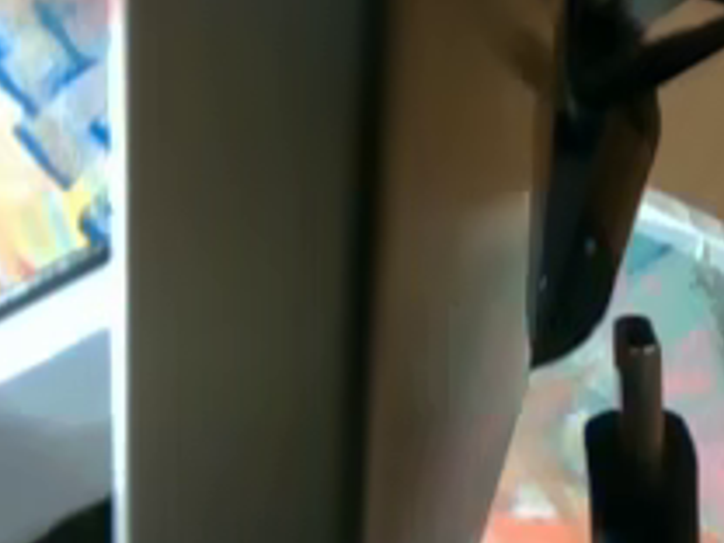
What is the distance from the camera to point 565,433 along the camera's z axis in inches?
40.62

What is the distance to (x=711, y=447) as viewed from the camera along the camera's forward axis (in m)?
0.98

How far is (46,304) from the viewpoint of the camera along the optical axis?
0.992 feet

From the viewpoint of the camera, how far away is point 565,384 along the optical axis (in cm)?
100.8
